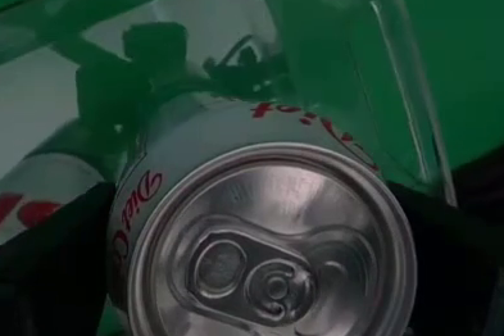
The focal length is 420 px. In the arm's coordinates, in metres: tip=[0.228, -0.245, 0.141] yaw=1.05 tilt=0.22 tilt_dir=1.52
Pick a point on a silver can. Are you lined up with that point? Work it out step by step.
Silver can: at (266, 241)
Spot straight below the gripper: (240, 203)
Error right in the image ≈ -0.005 m, ignoring height (the point only appears right of the landing spot because of the viewpoint)
Error up in the image ≈ 0.007 m, ignoring height (the point only appears below the landing spot because of the viewpoint)
Image right, in the arm's axes = (cos(yaw), sin(yaw)) = (cos(1.05), sin(1.05)) = (0.498, 0.867)
Image up, in the arm's axes = (-sin(yaw), cos(yaw)) = (-0.867, 0.498)
Move = error right * image right + error up * image up = -0.005 * (0.498, 0.867) + 0.007 * (-0.867, 0.498) = (-0.009, -0.001) m
Goal = tip + move = (0.228, -0.245) + (-0.009, -0.001) = (0.219, -0.246) m
Length of the move = sqrt((-0.009)^2 + (-0.001)^2) = 0.009 m
Lined up (within 0.02 m)? 0.009 < 0.02, so yes
